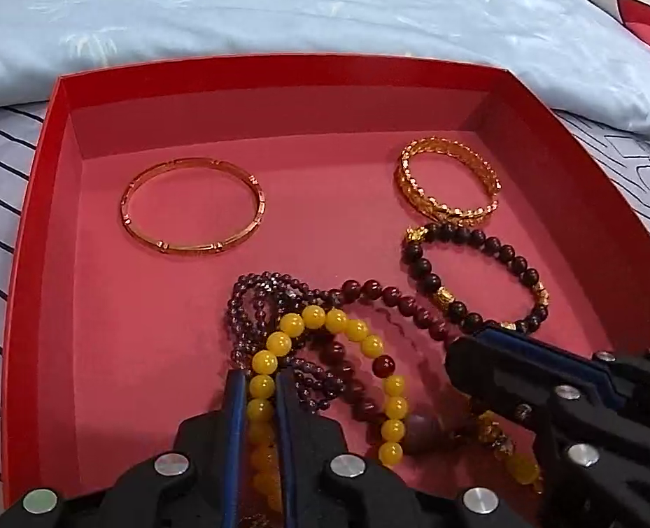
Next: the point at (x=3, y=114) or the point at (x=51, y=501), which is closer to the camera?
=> Pretty sure it's the point at (x=51, y=501).
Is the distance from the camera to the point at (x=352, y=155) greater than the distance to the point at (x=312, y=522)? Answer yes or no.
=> yes
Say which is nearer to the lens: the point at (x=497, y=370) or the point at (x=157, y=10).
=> The closer one is the point at (x=497, y=370).
